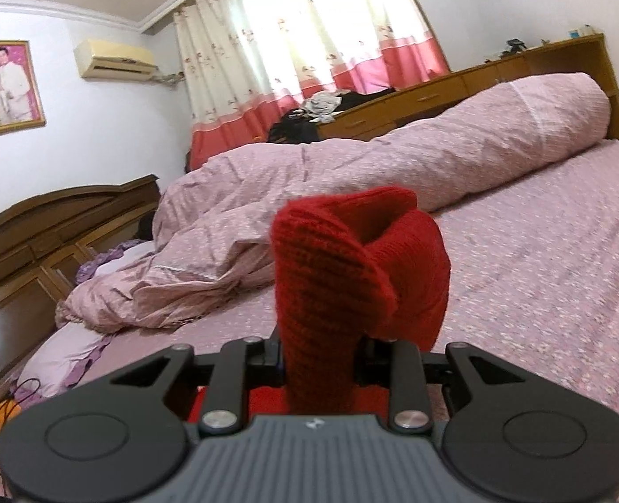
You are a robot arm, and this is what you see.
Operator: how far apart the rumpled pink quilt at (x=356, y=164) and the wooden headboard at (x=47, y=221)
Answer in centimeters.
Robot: 148.9 centimeters
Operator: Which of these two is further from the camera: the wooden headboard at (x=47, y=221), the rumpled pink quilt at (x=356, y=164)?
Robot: the wooden headboard
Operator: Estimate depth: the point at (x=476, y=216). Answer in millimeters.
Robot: 555 millimeters
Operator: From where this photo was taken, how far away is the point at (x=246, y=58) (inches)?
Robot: 94.3 inches
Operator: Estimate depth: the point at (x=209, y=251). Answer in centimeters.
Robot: 76.4 centimeters
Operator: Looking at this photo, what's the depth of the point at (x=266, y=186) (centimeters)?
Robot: 114.4 centimeters
